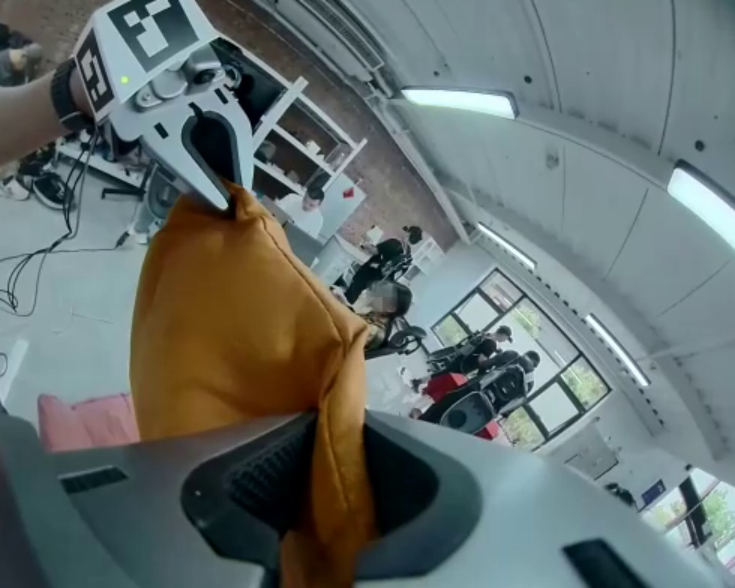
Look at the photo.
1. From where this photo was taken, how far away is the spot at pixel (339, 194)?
About 298 centimetres.
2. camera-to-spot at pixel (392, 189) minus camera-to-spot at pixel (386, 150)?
About 55 centimetres.
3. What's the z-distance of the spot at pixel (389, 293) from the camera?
About 139 centimetres.
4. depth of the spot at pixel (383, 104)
About 256 centimetres.
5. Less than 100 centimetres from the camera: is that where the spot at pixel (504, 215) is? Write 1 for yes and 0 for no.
0
